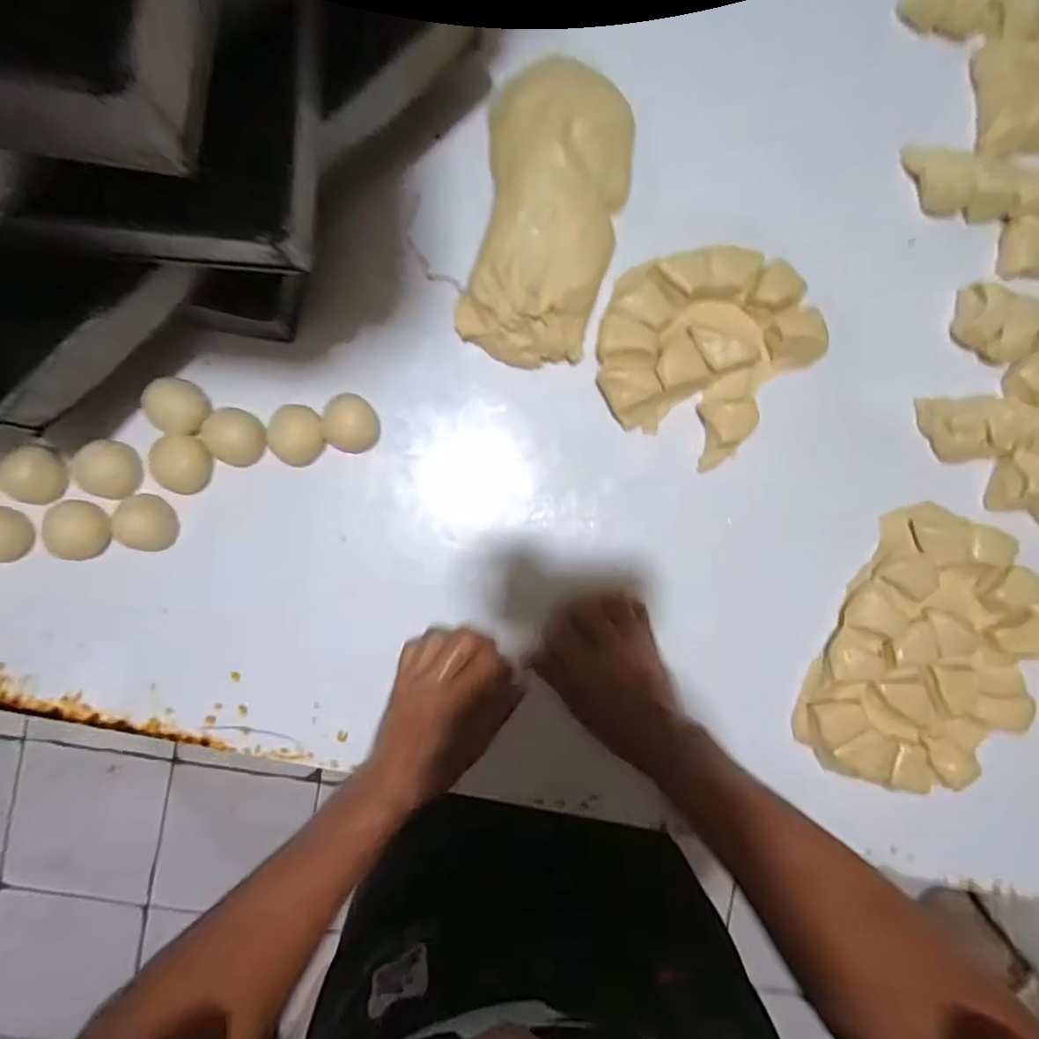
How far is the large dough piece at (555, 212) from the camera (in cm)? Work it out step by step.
Edges: (575, 59), (522, 368)
True size ≈ 25.8 cm
Apparent size = √((575 − 522)² + (368 − 59)²) = 314 px
Focal length ≈ 600 px
Distance = focal length × true size ÷ apparent size = 600 × 25.8 ÷ 314 = 49.3 cm
